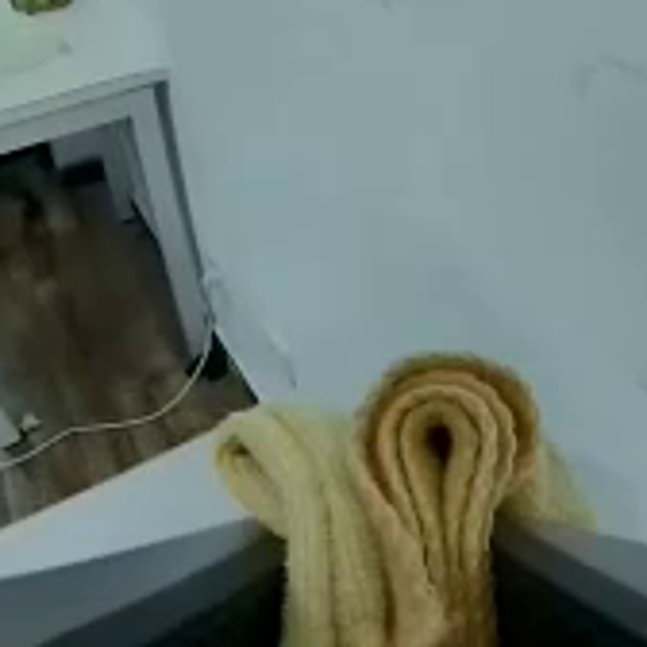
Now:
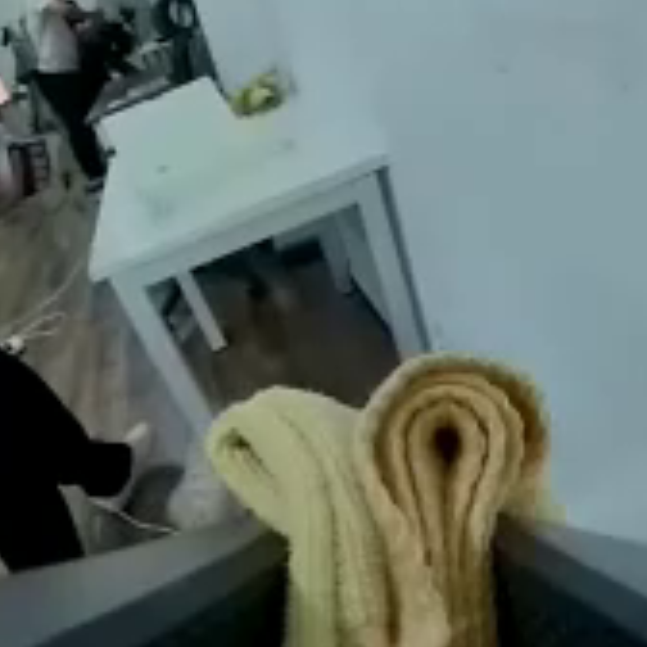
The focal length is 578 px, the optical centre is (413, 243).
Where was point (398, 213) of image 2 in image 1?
[175, 131]
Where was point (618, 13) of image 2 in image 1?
out of view
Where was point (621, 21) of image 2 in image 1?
out of view
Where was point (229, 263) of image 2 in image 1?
out of view
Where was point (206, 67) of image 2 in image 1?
out of view
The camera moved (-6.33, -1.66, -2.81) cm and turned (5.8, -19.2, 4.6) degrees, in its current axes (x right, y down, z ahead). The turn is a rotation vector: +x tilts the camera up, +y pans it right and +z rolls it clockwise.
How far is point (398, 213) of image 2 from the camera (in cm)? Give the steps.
Same point in image 1: (175, 131)
Lens distortion: too large to triangulate
Depth: about 120.3 cm
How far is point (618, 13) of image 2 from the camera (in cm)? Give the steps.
Same point in image 1: out of view, so can't triangulate
Depth: about 41.8 cm
